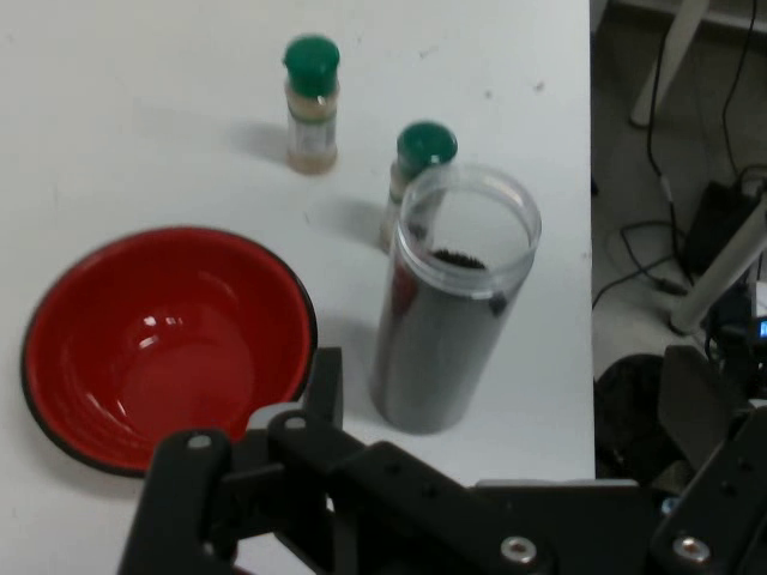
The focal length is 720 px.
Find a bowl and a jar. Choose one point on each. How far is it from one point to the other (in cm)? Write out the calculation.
Bowl: at (157, 340), depth ~ 45.4 cm
Jar: at (452, 313), depth ~ 32.0 cm
Gap in the image plane ~ 17.3 cm
Depth gap = 45.4 - 32.0 = 13.4 cm
Straight-line distance = sqrt(gap in the image plane**2 + depth gap**2) = sqrt(17.3**2 + 13.4**2) = 21.9 cm
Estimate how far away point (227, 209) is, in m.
0.527
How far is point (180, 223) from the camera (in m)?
0.517
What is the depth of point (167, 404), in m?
0.436
